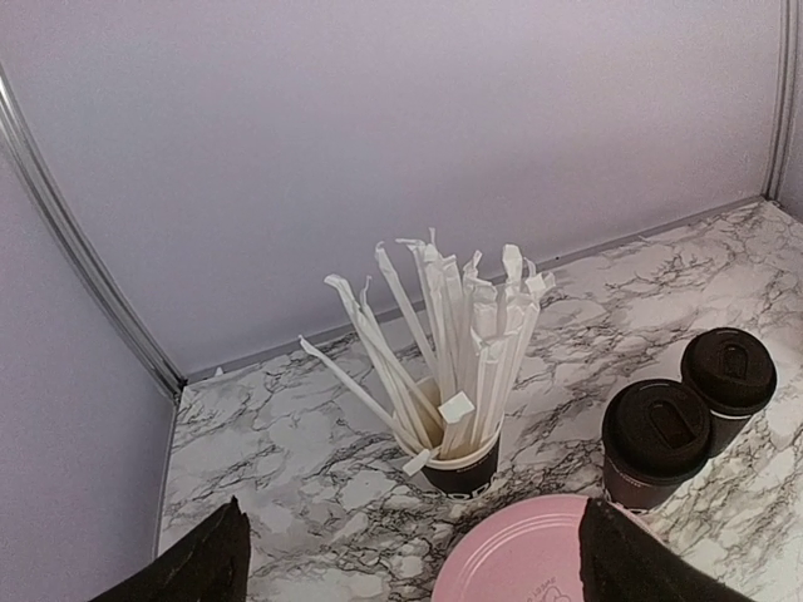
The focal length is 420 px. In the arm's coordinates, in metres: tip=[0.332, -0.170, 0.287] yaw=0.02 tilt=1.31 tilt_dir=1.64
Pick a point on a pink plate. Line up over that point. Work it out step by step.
Pink plate: pixel (520, 557)
Spot straight below the gripper: below the image
Gap right in the image ≈ 0.036 m
Gap up in the image ≈ 0.064 m
Image right, in the arm's axes = (cos(yaw), sin(yaw)) = (cos(0.02), sin(0.02)) = (1.000, 0.020)
Image up, in the arm's axes = (-sin(yaw), cos(yaw)) = (-0.020, 1.000)
Move = gap right × image right + gap up × image up = 0.036 × (1.000, 0.020) + 0.064 × (-0.020, 1.000) = (0.035, 0.065) m
Goal = tip + move = (0.332, -0.170) + (0.035, 0.065) = (0.367, -0.105) m
Distance to move = √(0.035² + 0.065²) = 0.074 m
Lined up already (within 0.02 m)? 0.074 ≥ 0.02, so no
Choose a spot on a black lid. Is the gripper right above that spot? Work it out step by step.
Black lid: pixel (725, 364)
Spot straight below the gripper: below the image
Gap right in the image ≈ 0.224 m
Gap up in the image ≈ 0.142 m
Image right, in the arm's axes = (cos(yaw), sin(yaw)) = (cos(0.02), sin(0.02)) = (1.000, 0.020)
Image up, in the arm's axes = (-sin(yaw), cos(yaw)) = (-0.020, 1.000)
Move = gap right × image right + gap up × image up = 0.224 × (1.000, 0.020) + 0.142 × (-0.020, 1.000) = (0.221, 0.146) m
Goal = tip + move = (0.332, -0.170) + (0.221, 0.146) = (0.553, -0.024) m
Distance to move = √(0.221² + 0.146²) = 0.265 m
Lined up (within 0.02 m)? 0.265 ≥ 0.02, so no
